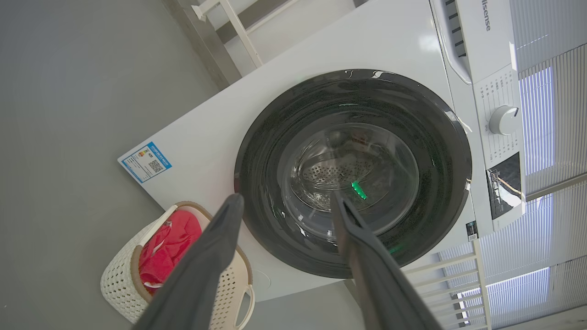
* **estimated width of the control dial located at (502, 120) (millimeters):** 57
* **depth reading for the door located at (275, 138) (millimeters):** 416
